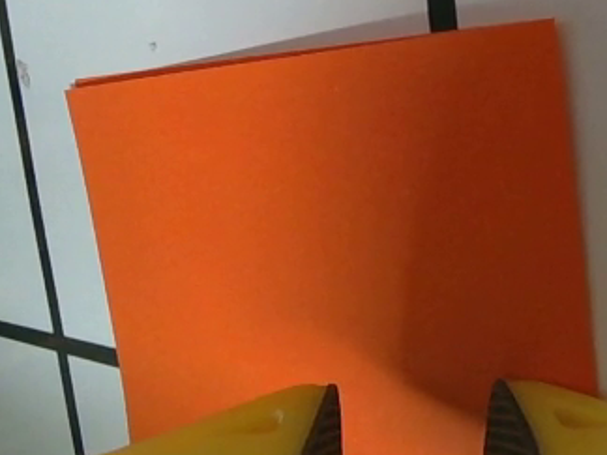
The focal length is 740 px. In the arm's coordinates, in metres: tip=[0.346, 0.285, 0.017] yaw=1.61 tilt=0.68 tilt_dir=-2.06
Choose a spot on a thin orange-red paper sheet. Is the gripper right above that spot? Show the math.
Thin orange-red paper sheet: pixel (353, 214)
Where the gripper would land: (444, 401)
Offset right in the image ≈ -0.014 m
Offset up in the image ≈ 0.024 m
Image right, in the arm's axes = (cos(yaw), sin(yaw)) = (cos(1.61), sin(1.61)) = (-0.039, 0.999)
Image up, in the arm's axes = (-sin(yaw), cos(yaw)) = (-0.999, -0.039)
Move = offset right * image right + offset up * image up = -0.014 * (-0.039, 0.999) + 0.024 * (-0.999, -0.039) = (-0.023, -0.015) m
New position = tip + move = (0.346, 0.285) + (-0.023, -0.015) = (0.323, 0.270) m
Length of the move = sqrt((-0.023)^2 + (-0.015)^2) = 0.027 m
Lined up (within 0.02 m)? 0.027 >= 0.02, so no
